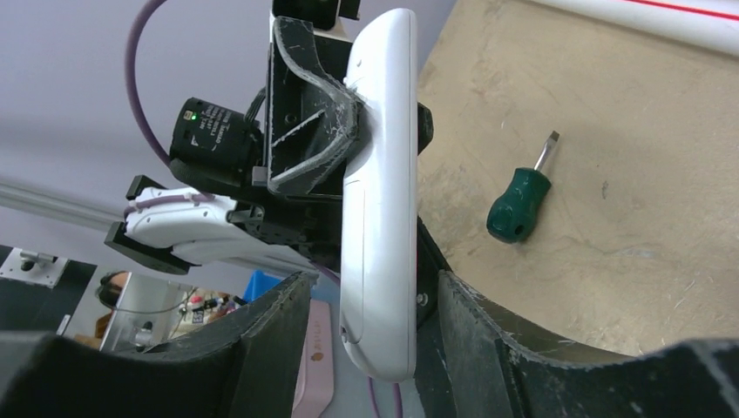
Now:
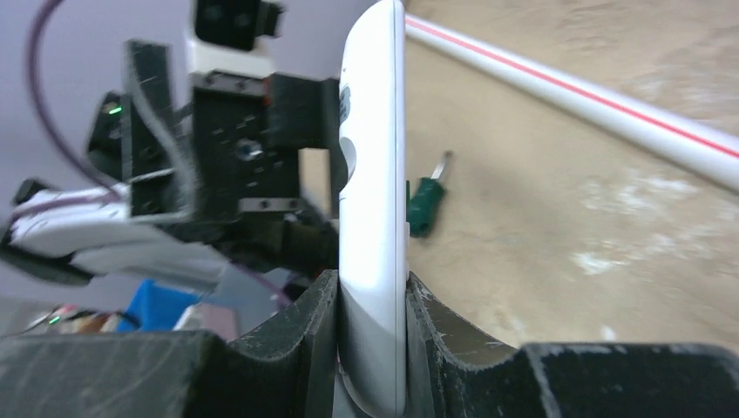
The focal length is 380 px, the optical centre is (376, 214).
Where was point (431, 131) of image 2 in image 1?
[534, 108]
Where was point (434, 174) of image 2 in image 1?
[538, 163]
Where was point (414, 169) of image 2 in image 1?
[512, 158]
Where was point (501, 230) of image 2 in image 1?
[628, 237]
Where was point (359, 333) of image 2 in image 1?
moved
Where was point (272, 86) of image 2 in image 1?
moved
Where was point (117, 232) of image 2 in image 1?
[208, 232]
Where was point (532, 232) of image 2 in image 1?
[676, 244]
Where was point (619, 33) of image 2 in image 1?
out of view
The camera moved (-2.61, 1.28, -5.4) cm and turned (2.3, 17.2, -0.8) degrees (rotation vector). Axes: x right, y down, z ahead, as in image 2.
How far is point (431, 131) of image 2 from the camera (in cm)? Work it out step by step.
In image 1: (534, 108)
Lens distortion: small
With the camera's turn undone = (534, 108) rotated by (-2.3, -17.2, 0.8) degrees = (412, 133)
Disparity in x = 412 − 431 = -19 px
Pixels from centre = 412 − 376 = 36 px
Depth = (focal length × move right − pixels from centre × move ahead) / disparity = (380 × (-2.61) − 36 × (-5.4)) / (-19) = (-991.8 − (-194.4)) / (-19) = -797.4 / (-19) = 42.0 cm
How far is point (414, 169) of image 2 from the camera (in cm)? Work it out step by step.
In image 1: (512, 158)
Lens distortion: small
With the camera's turn undone = (512, 158) rotated by (-2.3, -17.2, 0.8) degrees = (393, 177)
Disparity in x = 393 − 414 = -21 px
Pixels from centre = 393 − 376 = 17 px
Depth = (focal length × move right − pixels from centre × move ahead) / disparity = (380 × (-2.61) − 17 × (-5.4)) / (-21) = (-991.8 − (-91.8)) / (-21) = -900 / (-21) = 42.9 cm
